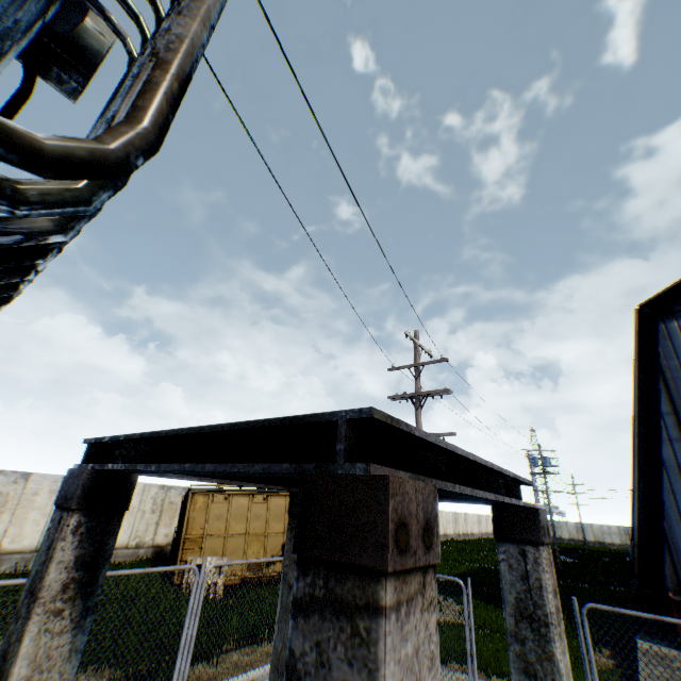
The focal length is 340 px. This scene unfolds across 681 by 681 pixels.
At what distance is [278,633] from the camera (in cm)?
326

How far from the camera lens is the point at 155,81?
3.24 feet

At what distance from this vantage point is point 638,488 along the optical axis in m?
11.9

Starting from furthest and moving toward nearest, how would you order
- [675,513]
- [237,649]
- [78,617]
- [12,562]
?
[12,562]
[675,513]
[237,649]
[78,617]

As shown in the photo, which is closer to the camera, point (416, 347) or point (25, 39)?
point (25, 39)

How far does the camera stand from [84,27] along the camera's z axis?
3.05m

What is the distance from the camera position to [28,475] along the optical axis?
47.2 ft

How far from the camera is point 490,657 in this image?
9.15 m

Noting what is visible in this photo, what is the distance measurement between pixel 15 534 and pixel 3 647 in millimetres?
17445

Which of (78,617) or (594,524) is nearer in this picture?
(78,617)

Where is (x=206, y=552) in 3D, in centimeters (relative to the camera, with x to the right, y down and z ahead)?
(-538, 855, 1372)

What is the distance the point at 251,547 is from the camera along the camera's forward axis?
47.6ft

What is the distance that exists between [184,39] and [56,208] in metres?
0.69

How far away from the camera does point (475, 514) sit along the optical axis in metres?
56.1

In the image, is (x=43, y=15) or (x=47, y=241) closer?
(x=47, y=241)

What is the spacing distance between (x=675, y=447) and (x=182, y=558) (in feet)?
60.7

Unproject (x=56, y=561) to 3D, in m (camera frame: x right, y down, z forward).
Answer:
(-1.62, 1.26, 1.94)

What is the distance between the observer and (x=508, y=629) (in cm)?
229

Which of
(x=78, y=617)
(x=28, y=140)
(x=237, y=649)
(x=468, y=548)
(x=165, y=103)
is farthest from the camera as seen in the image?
(x=468, y=548)

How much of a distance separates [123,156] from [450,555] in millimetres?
33671

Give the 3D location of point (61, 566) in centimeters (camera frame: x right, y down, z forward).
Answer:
(-160, 129, 195)

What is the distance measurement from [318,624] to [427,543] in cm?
37

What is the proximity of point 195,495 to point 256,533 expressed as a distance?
3.14 m
